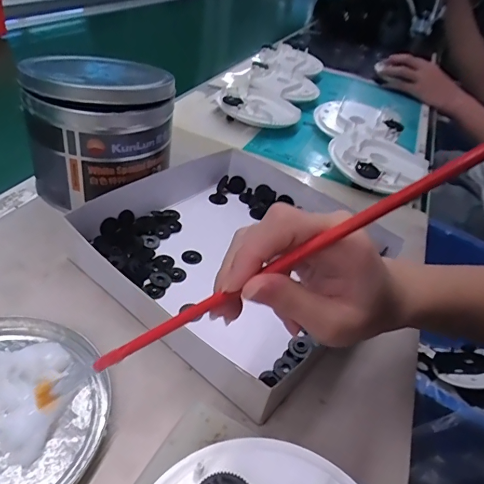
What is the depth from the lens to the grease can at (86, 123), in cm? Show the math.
Opposite edges: (20, 94), (175, 94)
Physical span across the view ≈ 14.5 cm
Span in the image = 175 − 20 = 155 px
Focal length ≈ 410 px
Distance from the camera = focal length × physical span ÷ span in the image = 410 × 14.5 ÷ 155 = 38.4 cm
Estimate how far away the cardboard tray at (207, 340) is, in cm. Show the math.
Opposite edges: (67, 214), (282, 401)
Physical span across the view ≈ 24.9 cm
Span in the image = √((282 − 67)² + (401 − 214)²) = 285 px
Distance from the camera = focal length × physical span ÷ span in the image = 410 × 24.9 ÷ 285 = 35.8 cm
